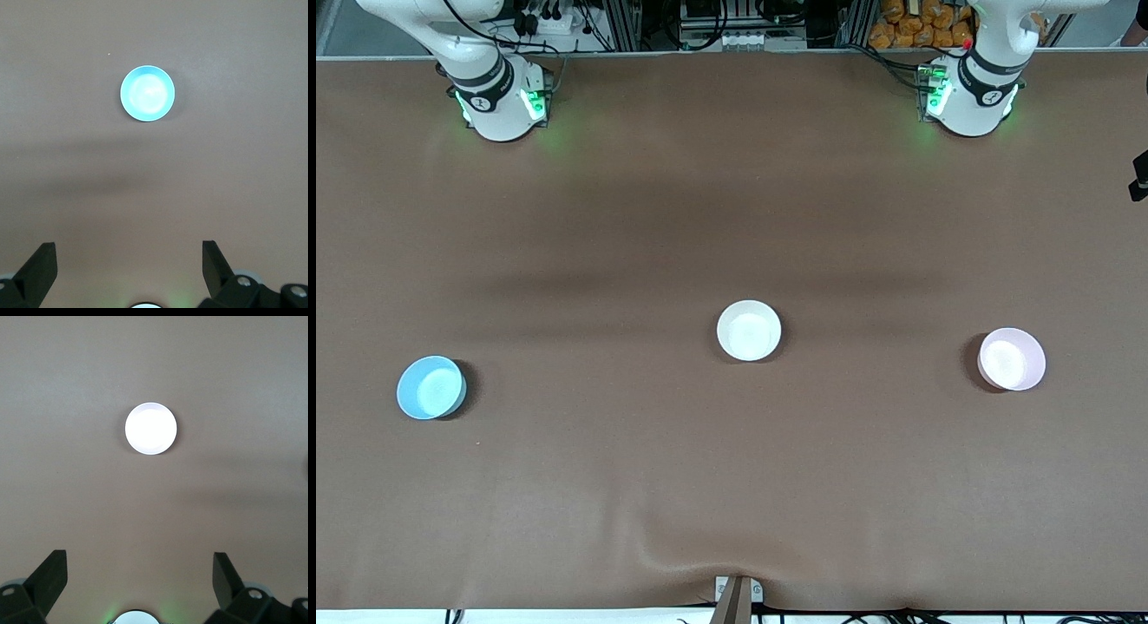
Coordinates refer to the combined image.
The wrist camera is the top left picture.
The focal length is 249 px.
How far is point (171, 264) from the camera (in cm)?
66.7
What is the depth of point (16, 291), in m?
0.101
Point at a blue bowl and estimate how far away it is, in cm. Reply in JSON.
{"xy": [148, 94], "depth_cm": 57.9}
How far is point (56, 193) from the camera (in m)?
0.640
